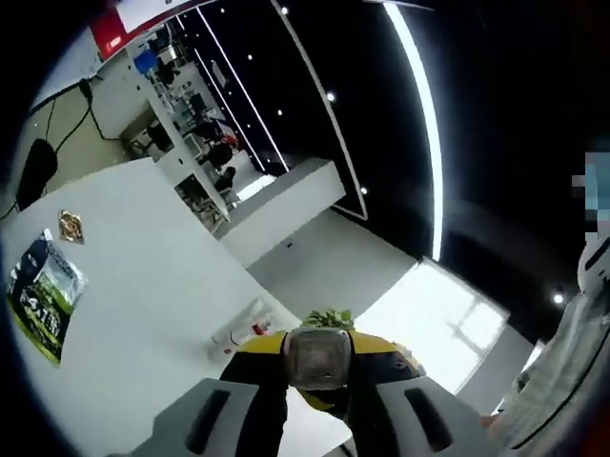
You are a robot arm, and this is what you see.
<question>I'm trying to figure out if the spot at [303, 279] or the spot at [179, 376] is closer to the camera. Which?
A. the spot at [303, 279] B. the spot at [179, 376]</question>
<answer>B. the spot at [179, 376]</answer>
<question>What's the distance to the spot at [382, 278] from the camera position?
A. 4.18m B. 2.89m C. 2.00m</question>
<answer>B. 2.89m</answer>
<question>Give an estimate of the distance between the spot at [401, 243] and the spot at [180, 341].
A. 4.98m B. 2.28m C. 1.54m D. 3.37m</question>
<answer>D. 3.37m</answer>
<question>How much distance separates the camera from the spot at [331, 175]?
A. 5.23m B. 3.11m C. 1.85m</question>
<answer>B. 3.11m</answer>
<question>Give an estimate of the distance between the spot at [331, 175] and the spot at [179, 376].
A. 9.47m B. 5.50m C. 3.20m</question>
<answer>C. 3.20m</answer>
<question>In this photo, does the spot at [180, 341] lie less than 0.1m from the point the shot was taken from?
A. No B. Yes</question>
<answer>A. No</answer>
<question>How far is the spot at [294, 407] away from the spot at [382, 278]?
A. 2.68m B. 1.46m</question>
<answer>A. 2.68m</answer>
